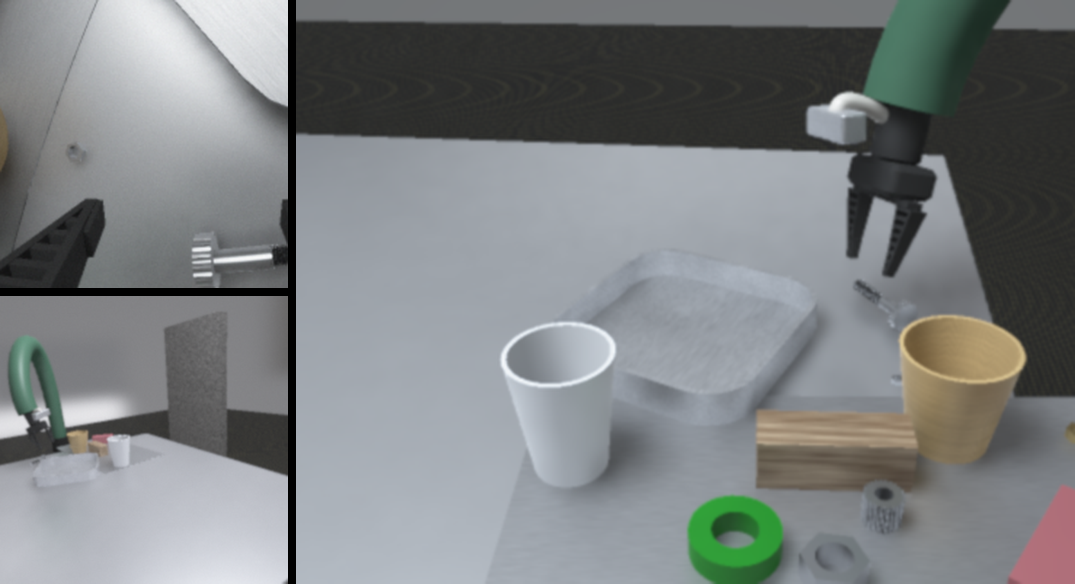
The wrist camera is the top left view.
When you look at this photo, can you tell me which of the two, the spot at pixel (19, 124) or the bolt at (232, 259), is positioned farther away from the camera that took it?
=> The spot at pixel (19, 124) is more distant.
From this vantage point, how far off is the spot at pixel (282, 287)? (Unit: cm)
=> 18.1 cm from the camera.
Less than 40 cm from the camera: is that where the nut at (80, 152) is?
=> Yep.
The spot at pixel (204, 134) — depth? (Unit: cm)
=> The camera is 18.8 cm from the spot at pixel (204, 134).
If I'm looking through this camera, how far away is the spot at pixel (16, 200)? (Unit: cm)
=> Around 22.3 cm.
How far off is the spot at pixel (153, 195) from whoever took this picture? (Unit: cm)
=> Somewhere near 19.8 cm.
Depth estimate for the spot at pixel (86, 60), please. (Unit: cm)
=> 20.4 cm.
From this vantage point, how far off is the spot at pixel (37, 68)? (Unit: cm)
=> That's 21.3 cm.
